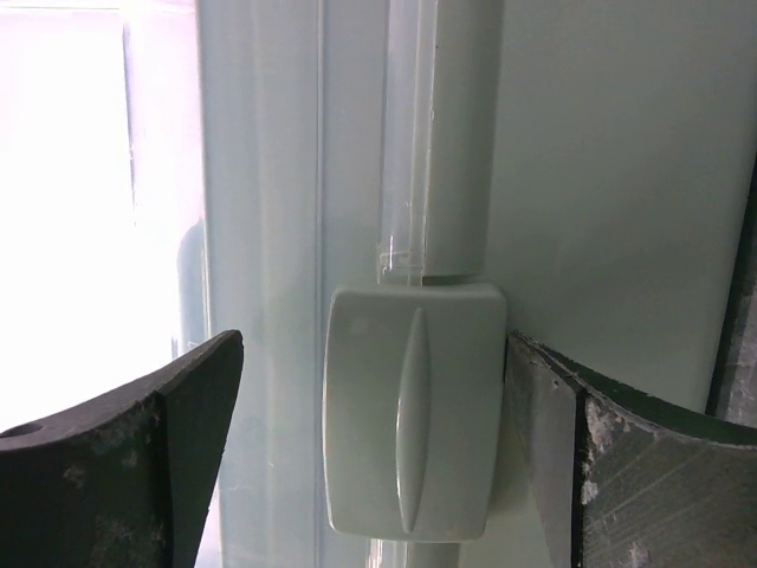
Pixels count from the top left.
The estimated width of the pale green latch at <414, 438> is 0.055m.
Along its longest axis, the pale green latch at <414, 438> measures 0.084m.
